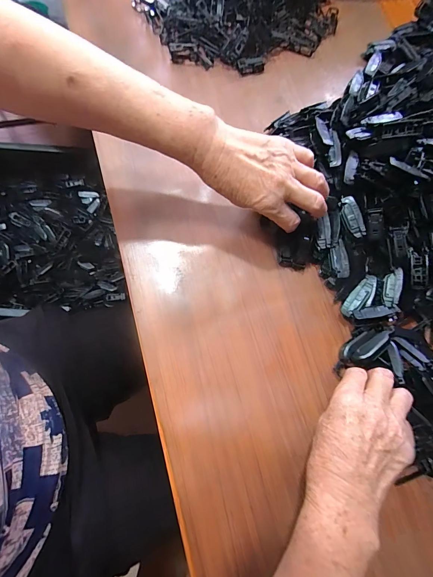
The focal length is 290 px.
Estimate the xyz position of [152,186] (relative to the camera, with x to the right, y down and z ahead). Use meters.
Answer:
(-0.087, -0.138, 0.395)

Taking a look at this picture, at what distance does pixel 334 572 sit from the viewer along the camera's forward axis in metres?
0.20

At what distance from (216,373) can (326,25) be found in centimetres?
56.0

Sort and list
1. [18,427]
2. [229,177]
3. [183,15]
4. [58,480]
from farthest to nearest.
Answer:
1. [183,15]
2. [58,480]
3. [18,427]
4. [229,177]

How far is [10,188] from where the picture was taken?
80.4 cm

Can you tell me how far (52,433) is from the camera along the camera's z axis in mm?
355

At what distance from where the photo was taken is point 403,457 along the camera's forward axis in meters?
0.24

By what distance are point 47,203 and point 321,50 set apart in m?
0.70

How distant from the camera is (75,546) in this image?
368mm

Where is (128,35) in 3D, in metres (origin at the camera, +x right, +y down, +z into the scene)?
(-0.135, -0.390, 0.449)

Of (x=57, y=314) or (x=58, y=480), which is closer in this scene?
(x=58, y=480)

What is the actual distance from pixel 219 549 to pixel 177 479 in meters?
0.07

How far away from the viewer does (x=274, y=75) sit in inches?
17.41

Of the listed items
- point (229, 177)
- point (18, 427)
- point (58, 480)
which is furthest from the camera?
point (58, 480)

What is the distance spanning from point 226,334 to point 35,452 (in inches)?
9.84

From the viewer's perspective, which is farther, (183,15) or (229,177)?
(183,15)

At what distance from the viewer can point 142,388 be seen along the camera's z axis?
482 millimetres

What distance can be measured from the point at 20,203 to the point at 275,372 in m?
0.82

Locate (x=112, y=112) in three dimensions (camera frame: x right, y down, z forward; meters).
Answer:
(-0.086, -0.146, 0.241)

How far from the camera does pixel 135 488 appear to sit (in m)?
0.41

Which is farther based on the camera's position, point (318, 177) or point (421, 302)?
point (421, 302)

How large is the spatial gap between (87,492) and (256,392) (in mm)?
279

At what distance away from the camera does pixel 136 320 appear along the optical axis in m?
0.34
